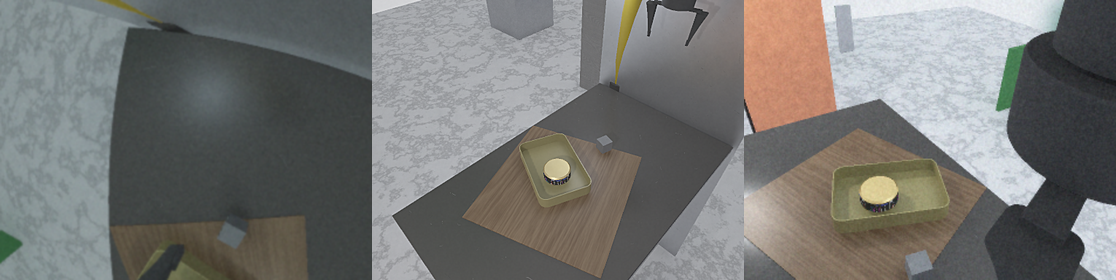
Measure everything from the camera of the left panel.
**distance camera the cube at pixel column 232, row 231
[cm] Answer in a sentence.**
Along the camera's viewing axis, the cube at pixel column 232, row 231 is 44.4 cm out.

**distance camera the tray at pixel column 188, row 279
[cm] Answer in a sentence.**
Along the camera's viewing axis, the tray at pixel column 188, row 279 is 54.0 cm out.

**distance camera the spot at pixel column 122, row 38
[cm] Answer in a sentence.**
Along the camera's viewing axis, the spot at pixel column 122, row 38 is 141.1 cm out.

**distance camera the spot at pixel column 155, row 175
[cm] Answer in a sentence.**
Along the camera's viewing axis, the spot at pixel column 155, row 175 is 51.7 cm out.

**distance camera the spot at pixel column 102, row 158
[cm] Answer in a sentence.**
Along the camera's viewing axis, the spot at pixel column 102, row 158 is 158.8 cm out.

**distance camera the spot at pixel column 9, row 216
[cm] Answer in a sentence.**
Along the camera's viewing axis, the spot at pixel column 9, row 216 is 207.5 cm out.

